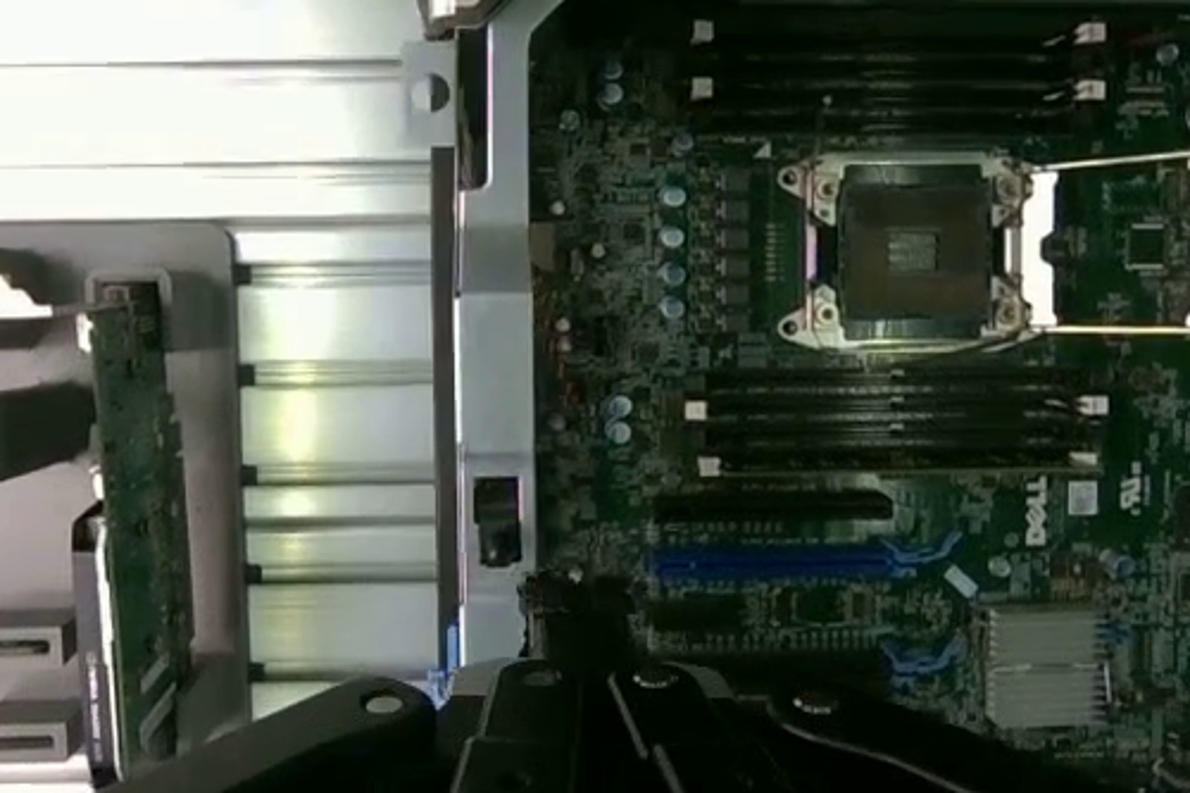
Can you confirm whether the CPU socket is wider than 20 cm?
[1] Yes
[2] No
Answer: [2] No
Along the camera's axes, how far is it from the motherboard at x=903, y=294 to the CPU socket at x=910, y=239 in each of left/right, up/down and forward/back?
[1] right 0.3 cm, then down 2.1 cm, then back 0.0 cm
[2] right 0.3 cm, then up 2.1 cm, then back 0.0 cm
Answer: [2] right 0.3 cm, then up 2.1 cm, then back 0.0 cm
